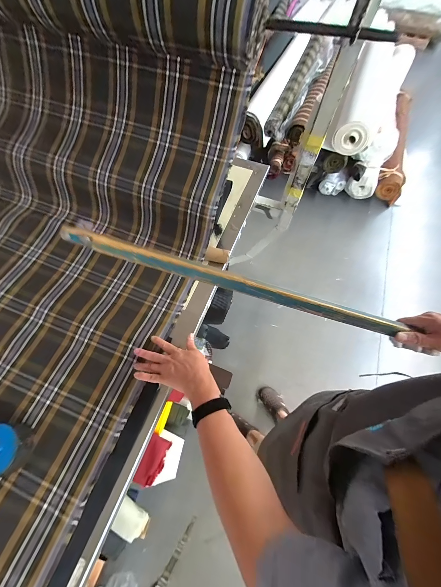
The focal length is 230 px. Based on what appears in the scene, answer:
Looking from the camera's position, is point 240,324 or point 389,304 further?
point 389,304

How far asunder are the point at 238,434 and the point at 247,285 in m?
0.236

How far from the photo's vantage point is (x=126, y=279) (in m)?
0.629

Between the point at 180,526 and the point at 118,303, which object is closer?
the point at 118,303

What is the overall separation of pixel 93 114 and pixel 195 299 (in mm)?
568

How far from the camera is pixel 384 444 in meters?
0.203

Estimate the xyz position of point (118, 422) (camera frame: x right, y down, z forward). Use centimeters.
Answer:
(-21.5, 27.2, 48.1)

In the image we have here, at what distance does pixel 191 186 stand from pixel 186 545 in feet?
4.747

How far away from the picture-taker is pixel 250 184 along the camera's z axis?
0.809 metres

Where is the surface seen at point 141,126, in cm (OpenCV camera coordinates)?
(-20.4, -43.2, 59.1)

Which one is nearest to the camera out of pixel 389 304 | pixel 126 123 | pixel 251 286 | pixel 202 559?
pixel 251 286

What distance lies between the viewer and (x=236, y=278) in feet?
1.218

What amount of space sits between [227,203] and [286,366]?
0.953 meters

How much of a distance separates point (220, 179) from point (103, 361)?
52.3 cm

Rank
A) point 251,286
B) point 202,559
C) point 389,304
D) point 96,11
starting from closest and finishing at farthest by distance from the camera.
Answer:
point 251,286
point 96,11
point 202,559
point 389,304

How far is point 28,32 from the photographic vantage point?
1.910 ft

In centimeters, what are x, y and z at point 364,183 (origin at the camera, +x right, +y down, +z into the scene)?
(106.2, -81.2, 169.3)

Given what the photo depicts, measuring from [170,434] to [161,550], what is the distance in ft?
1.963

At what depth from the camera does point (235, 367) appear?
1.320 metres

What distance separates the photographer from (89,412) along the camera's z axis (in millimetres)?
491

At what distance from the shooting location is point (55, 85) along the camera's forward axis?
24.10 inches

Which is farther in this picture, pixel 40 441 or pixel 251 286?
pixel 40 441

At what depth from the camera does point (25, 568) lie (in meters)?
0.392
